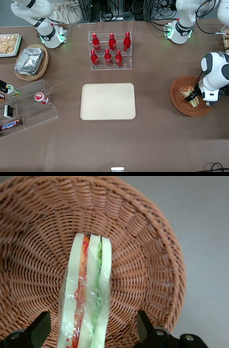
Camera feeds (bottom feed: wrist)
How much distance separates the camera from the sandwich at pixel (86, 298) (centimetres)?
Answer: 15.0 centimetres
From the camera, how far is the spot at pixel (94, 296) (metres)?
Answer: 0.155 metres
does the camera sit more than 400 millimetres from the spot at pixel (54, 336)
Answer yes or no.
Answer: no
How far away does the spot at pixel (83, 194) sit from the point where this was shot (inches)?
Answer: 7.2 inches
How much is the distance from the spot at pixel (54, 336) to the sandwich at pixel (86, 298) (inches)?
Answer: 5.7 inches
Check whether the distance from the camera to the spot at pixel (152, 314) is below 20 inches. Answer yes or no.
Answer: yes
